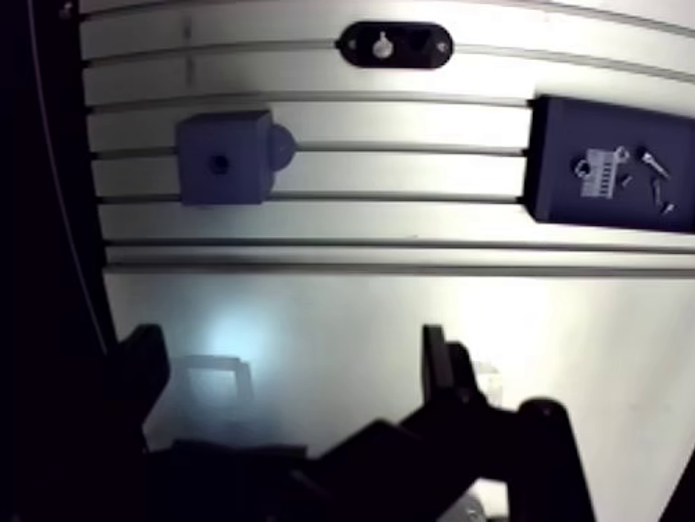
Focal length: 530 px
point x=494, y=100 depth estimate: 48.9cm
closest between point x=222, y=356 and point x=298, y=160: point x=298, y=160
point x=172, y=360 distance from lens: 60.1cm
